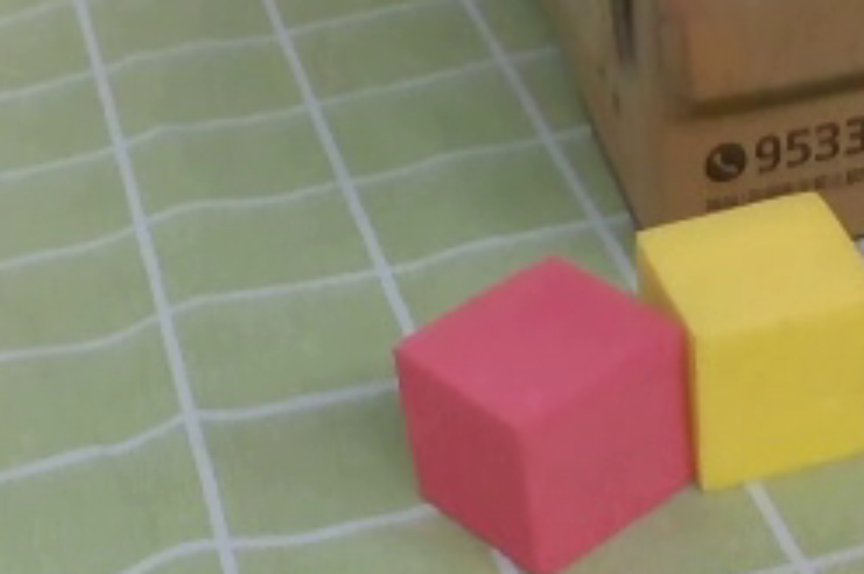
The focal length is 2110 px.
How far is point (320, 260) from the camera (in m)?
0.461
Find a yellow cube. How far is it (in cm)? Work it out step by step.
Location: (774, 295)
Opposite edges: (742, 206), (807, 464)
Size in the image = √((807 − 742)² + (464 − 206)²) = 266 px
Physical size ≈ 4.8 cm
Depth = focal length × physical size / size in the image = 2110 × 4.8 / 266 = 38.1 cm
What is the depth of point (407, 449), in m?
0.406
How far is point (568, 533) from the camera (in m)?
0.370
